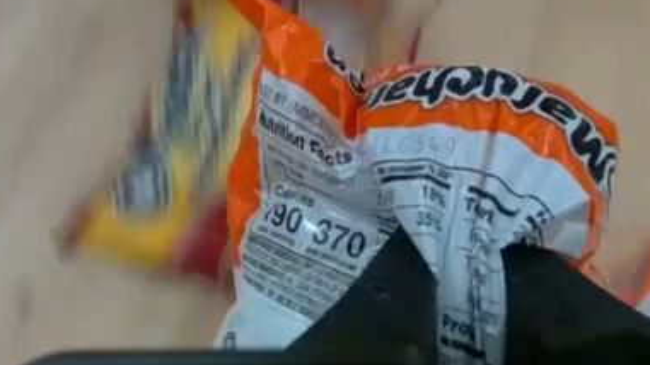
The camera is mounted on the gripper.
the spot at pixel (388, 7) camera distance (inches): 10.6
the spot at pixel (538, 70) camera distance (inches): 10.1
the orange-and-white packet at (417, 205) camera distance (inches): 3.6
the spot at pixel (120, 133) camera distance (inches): 10.5
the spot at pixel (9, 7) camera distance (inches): 11.2
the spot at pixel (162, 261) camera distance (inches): 8.7
